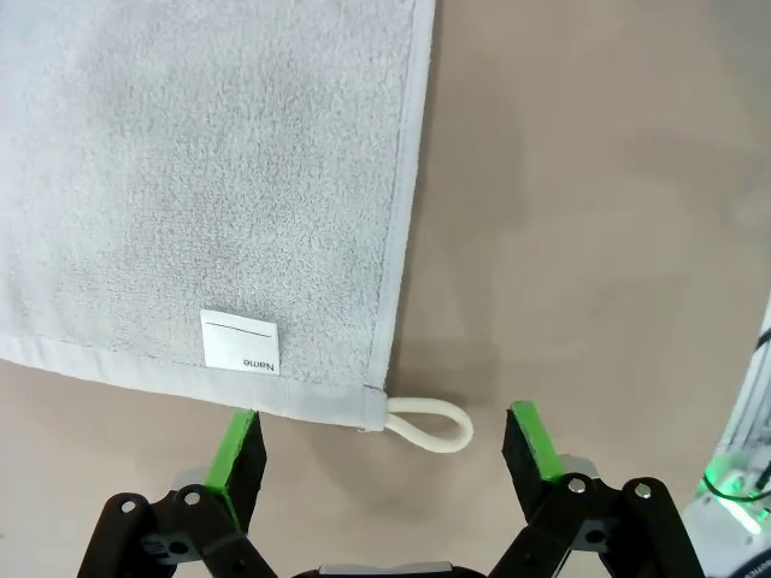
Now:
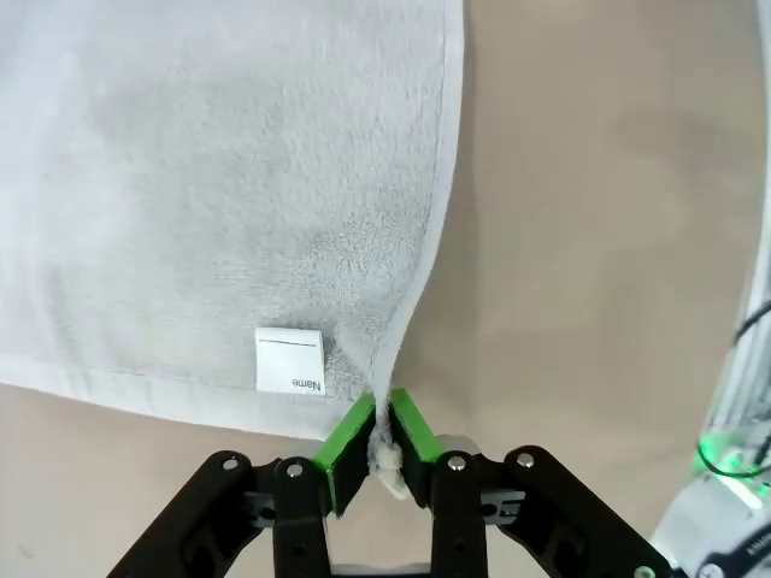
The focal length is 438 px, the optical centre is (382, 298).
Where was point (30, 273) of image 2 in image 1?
out of view
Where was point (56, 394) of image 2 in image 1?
[9, 364]
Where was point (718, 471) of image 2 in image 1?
[719, 493]
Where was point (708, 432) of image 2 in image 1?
[711, 453]
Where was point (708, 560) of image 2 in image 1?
out of view
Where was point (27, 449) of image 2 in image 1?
out of view
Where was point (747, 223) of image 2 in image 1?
out of view
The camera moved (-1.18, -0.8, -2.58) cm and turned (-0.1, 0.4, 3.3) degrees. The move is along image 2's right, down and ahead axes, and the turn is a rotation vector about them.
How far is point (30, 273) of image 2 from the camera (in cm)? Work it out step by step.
Match in image 1: out of view, so can't triangulate
Depth by eye ≈ 16.9 cm
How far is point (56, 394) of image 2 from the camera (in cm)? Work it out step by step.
Match in image 1: (9, 364)
Lens distortion: too large to triangulate
Depth by eye ≈ 19.0 cm
